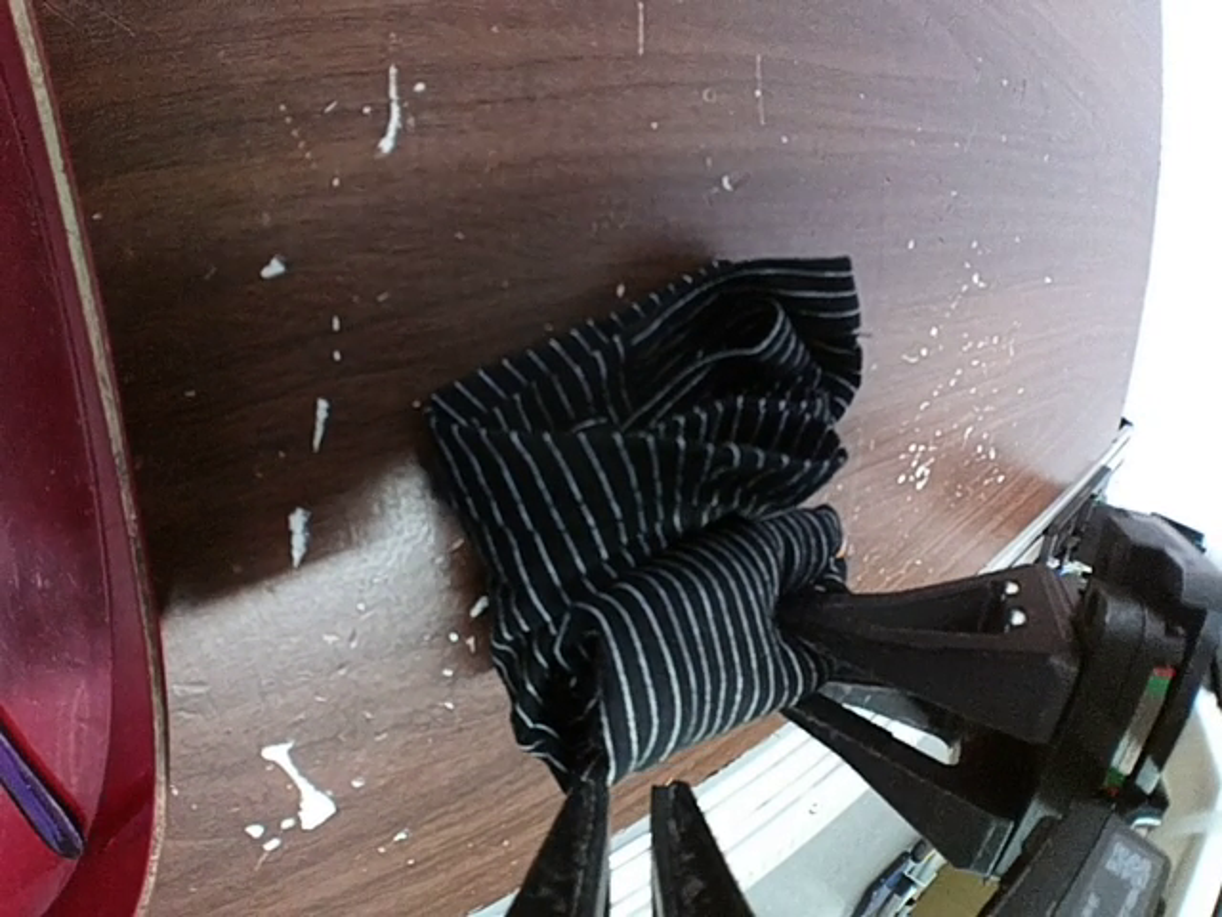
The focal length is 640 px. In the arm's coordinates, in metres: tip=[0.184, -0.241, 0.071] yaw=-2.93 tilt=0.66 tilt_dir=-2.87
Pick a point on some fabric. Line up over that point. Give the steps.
Fabric: pixel (634, 459)
Where the gripper would land: (515, 678)
Gap right in the image ≈ 0.032 m
Gap up in the image ≈ 0.038 m
Image right, in the arm's axes = (cos(yaw), sin(yaw)) = (cos(-2.93), sin(-2.93)) = (-0.978, -0.210)
Image up, in the arm's axes = (-sin(yaw), cos(yaw)) = (0.210, -0.978)
Move = gap right × image right + gap up × image up = 0.032 × (-0.978, -0.210) + 0.038 × (0.210, -0.978) = (-0.023, -0.044) m
Target = tip + move = (0.184, -0.241) + (-0.023, -0.044) = (0.161, -0.285) m
Distance to move = √((-0.023)² + (-0.044)²) = 0.050 m
Lined up before moving (within 0.02 m)? 0.050 ≥ 0.02, so no
